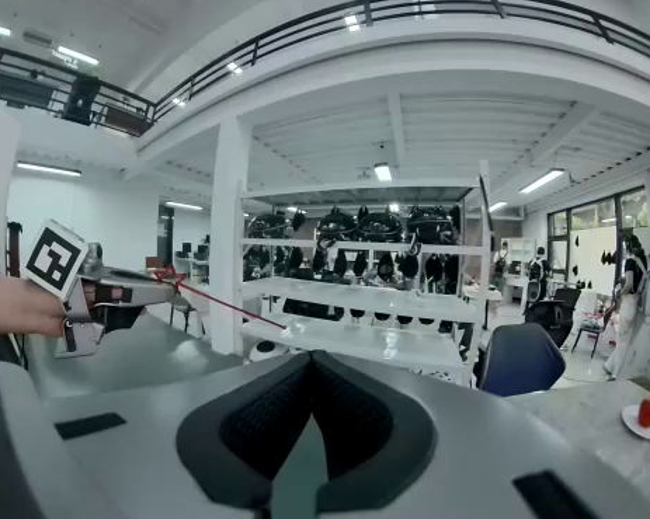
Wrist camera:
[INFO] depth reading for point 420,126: 2.20 m
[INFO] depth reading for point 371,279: 2.06 m
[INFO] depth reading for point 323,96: 1.47 m
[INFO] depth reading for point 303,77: 1.40 m
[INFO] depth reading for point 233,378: 0.08 m
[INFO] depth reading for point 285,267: 2.35 m
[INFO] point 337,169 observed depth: 3.68 m
